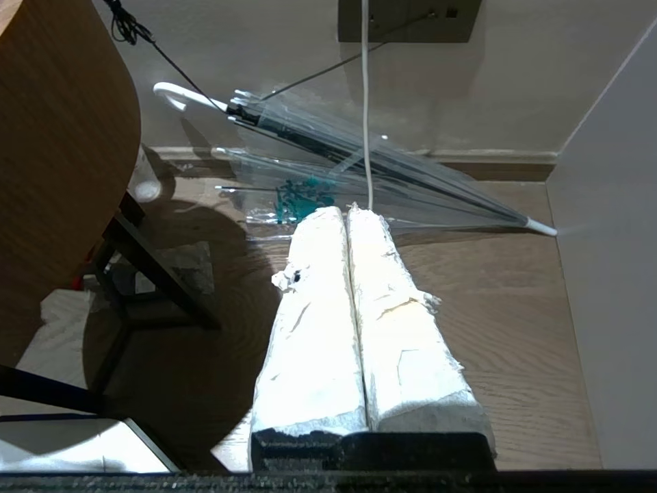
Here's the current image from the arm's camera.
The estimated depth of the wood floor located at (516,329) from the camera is 73.7 cm.
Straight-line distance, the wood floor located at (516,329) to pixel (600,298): 13.3 cm.
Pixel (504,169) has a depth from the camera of 82.9 cm.
